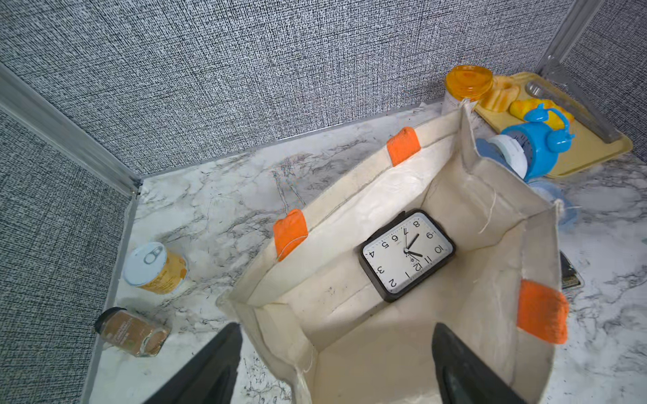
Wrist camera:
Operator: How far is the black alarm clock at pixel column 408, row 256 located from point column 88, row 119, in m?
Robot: about 0.698 meters
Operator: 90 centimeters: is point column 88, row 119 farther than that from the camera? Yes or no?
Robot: no
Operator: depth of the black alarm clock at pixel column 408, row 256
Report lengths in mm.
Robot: about 404 millimeters
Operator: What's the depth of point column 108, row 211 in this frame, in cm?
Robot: about 53.1 centimeters
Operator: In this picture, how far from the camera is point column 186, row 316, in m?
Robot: about 0.401 meters
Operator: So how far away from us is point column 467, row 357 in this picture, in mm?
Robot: about 74 millimeters
